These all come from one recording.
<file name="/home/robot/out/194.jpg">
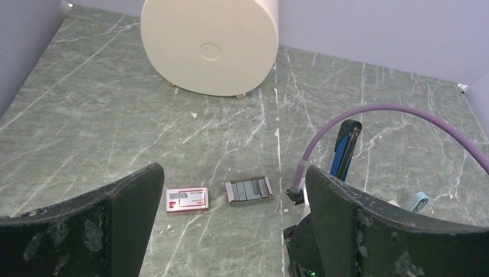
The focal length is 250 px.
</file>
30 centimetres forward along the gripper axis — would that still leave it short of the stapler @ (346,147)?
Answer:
No.
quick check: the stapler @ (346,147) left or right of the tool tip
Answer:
right
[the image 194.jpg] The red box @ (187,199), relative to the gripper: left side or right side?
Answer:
left
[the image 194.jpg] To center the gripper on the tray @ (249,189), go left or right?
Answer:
right
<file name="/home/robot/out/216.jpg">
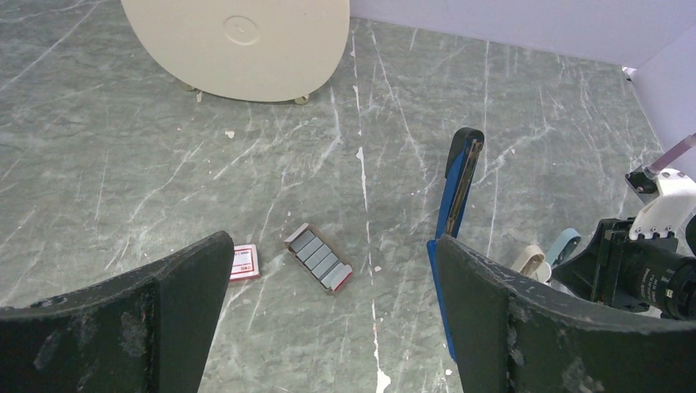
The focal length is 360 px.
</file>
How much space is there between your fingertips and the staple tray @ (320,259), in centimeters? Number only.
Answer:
27.7
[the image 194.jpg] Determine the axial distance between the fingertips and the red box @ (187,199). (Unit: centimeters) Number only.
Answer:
10.2
